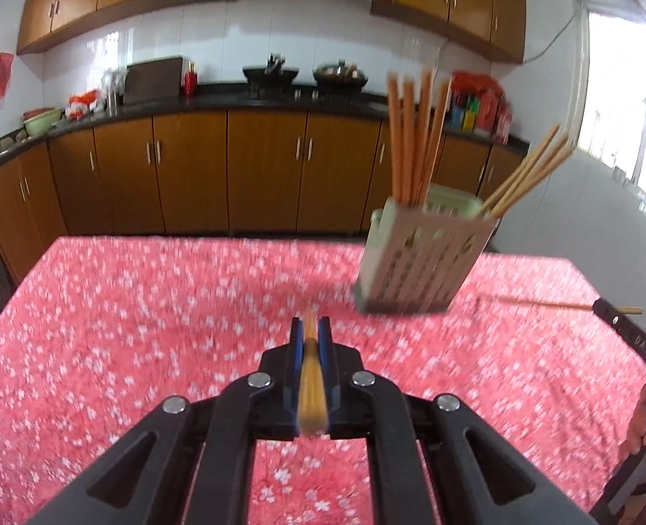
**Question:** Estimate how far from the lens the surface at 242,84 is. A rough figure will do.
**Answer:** 138 cm

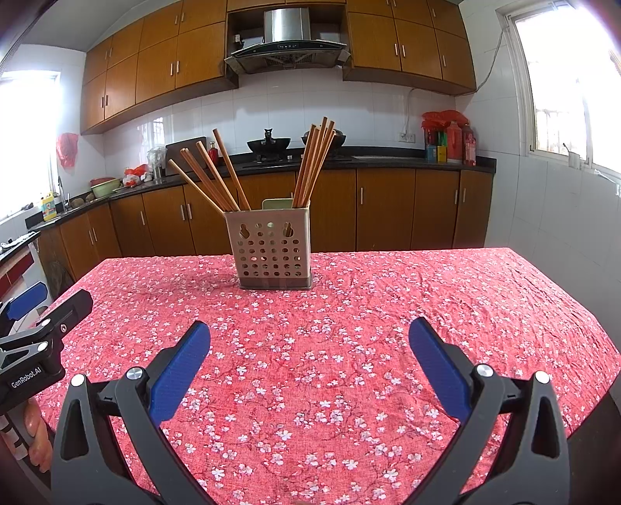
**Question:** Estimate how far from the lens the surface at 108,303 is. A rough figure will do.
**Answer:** 34 cm

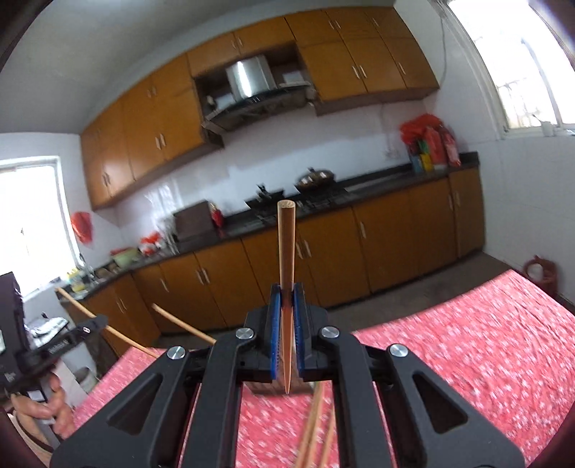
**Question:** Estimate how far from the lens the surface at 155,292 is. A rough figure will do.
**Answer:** 156 cm

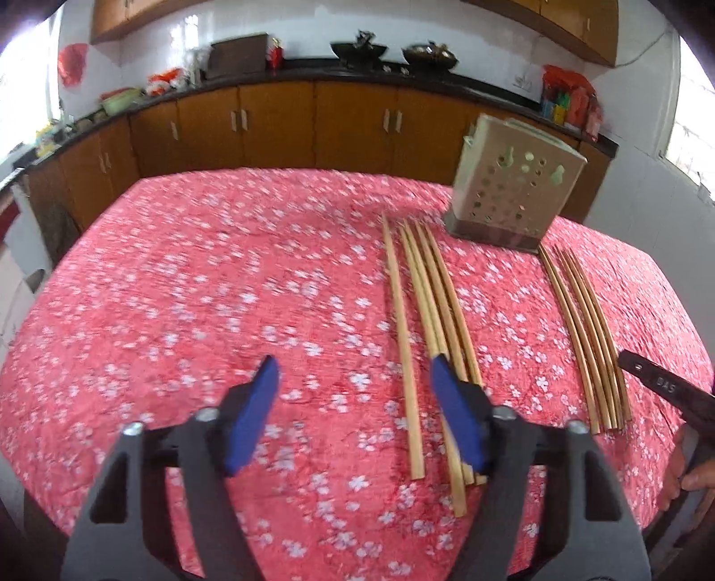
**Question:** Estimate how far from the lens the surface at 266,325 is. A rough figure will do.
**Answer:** 19 cm

